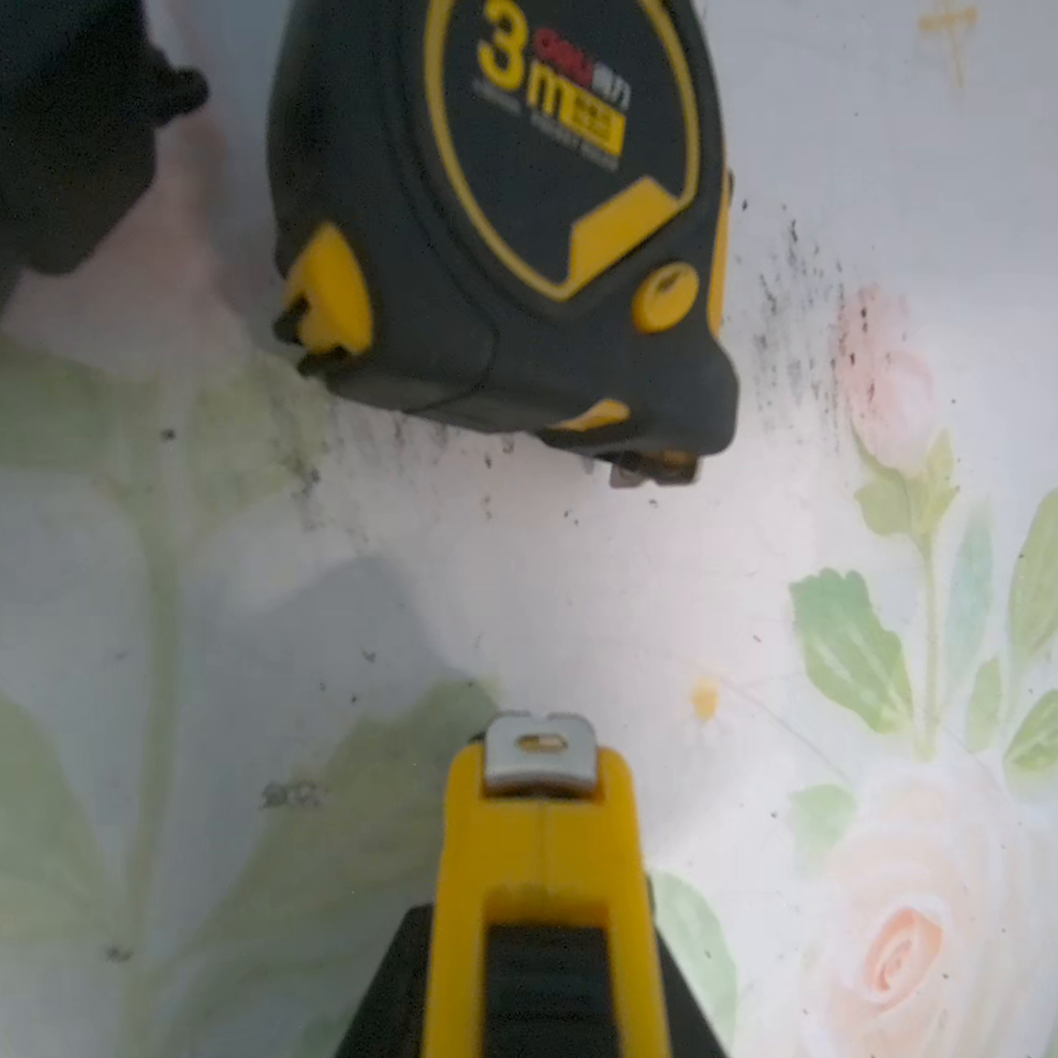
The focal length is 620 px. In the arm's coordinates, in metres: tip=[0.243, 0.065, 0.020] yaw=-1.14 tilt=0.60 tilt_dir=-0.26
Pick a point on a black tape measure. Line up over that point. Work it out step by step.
Black tape measure: at (496, 150)
Spot straight below the gripper: (482, 882)
Offset right in the image ≈ -0.013 m (as if seen from straight overhead; perspective puts the point's pixel right of the landing spot)
Offset up in the image ≈ 0.095 m
Image right, in the arm's axes = (cos(yaw), sin(yaw)) = (cos(-1.14), sin(-1.14)) = (0.418, -0.909)
Image up, in the arm's axes = (-sin(yaw), cos(yaw)) = (0.909, 0.418)
Move = offset right · image right + offset up · image up = -0.013 · (0.418, -0.909) + 0.095 · (0.909, 0.418) = (0.081, 0.052) m
New position = tip + move = (0.243, 0.065) + (0.081, 0.052) = (0.324, 0.117) m
Length of the move = √(0.081² + 0.052²) = 0.096 m
Already lined up (within 0.02 m)? 0.096 ≥ 0.02, so no
